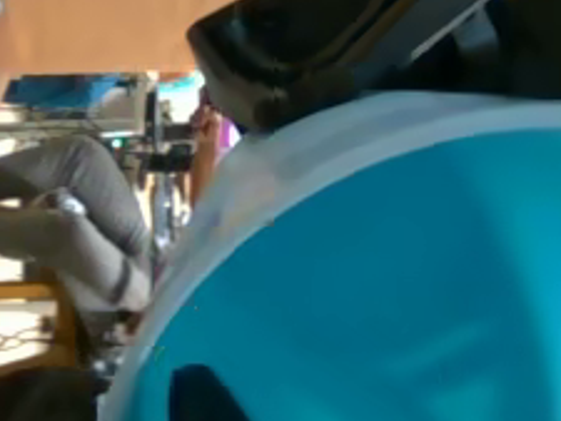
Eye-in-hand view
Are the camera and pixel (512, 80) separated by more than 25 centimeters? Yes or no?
No.

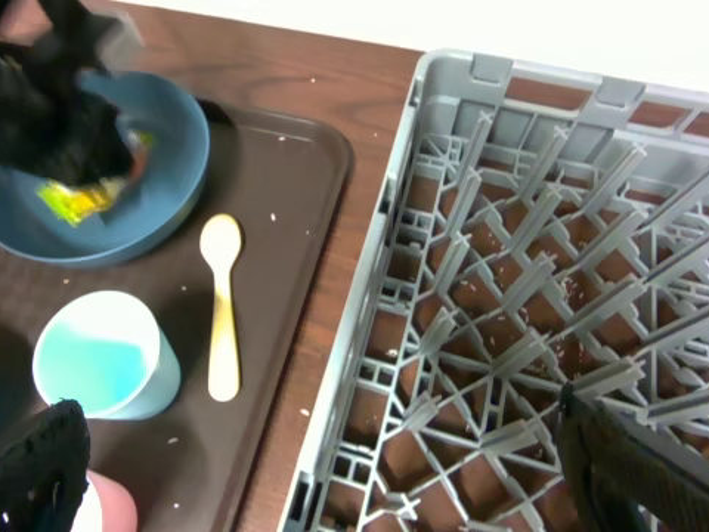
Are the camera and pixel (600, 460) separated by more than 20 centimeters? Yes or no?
No.

